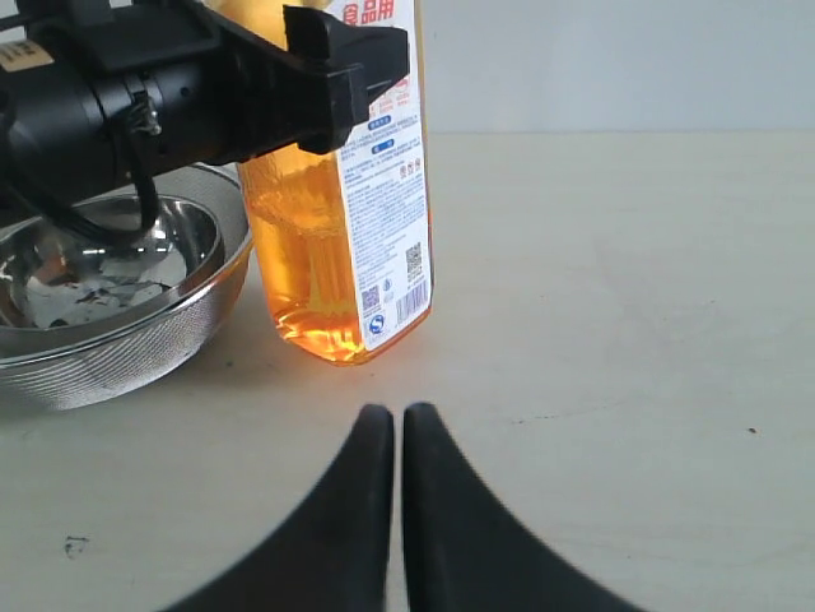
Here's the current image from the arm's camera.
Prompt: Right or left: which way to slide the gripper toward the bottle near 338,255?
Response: Left, judging by the image.

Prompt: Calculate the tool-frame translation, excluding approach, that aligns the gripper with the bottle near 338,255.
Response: It's 29 millimeters left and 20 millimeters down in the gripper's frame.

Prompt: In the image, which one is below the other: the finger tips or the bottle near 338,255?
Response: The finger tips appear below the bottle near 338,255 in the image.

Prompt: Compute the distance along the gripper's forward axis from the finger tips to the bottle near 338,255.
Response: 180 millimeters along the approach axis.

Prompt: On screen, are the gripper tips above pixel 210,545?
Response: Yes.

